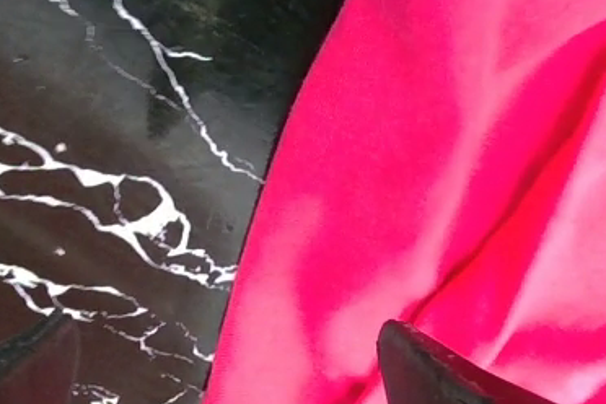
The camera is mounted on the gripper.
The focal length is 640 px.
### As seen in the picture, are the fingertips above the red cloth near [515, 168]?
no

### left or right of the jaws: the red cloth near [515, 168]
right

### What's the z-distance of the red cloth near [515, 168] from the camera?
approximately 15 centimetres

